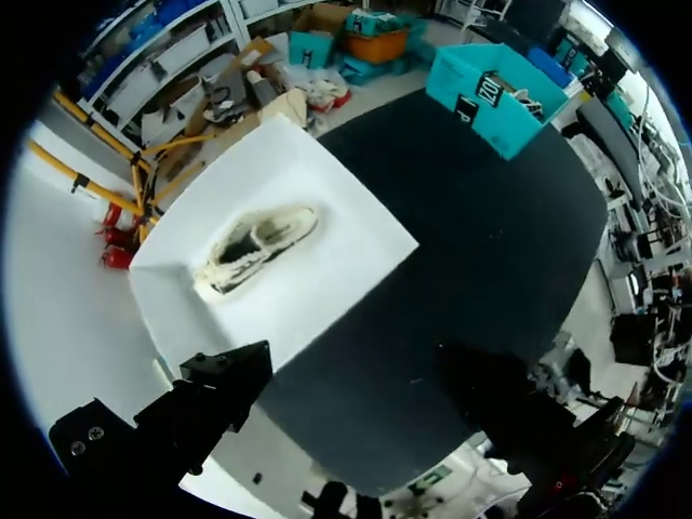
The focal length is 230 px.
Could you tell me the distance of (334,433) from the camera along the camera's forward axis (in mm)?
340

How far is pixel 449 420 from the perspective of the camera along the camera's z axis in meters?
0.344

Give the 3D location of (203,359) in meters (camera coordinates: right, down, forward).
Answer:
(-0.058, 0.036, 0.070)

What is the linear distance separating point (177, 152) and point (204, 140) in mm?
248

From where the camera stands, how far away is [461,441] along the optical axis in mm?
334

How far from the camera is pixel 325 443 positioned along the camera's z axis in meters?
0.336

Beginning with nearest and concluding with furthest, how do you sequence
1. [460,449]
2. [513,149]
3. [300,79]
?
1. [460,449]
2. [513,149]
3. [300,79]

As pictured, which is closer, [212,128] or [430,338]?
[430,338]

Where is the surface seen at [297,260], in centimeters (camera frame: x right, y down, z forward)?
(-9.3, -1.0, 38.5)

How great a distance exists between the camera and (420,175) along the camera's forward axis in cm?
41.7

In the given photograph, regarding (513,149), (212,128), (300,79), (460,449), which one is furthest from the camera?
(212,128)

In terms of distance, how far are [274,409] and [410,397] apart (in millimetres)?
251

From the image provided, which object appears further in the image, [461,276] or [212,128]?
[212,128]

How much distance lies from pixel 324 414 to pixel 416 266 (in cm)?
31.4

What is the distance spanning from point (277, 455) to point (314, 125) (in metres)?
1.566

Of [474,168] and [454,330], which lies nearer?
[454,330]

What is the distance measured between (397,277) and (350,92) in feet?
4.953

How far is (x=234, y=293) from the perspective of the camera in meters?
0.374

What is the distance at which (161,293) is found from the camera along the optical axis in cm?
30.4

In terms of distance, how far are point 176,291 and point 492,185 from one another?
69.5cm

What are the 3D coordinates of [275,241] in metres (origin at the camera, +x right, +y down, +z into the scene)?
(-0.119, -0.037, 0.338)

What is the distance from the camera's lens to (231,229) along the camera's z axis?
1.027 ft

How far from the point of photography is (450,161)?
424 millimetres
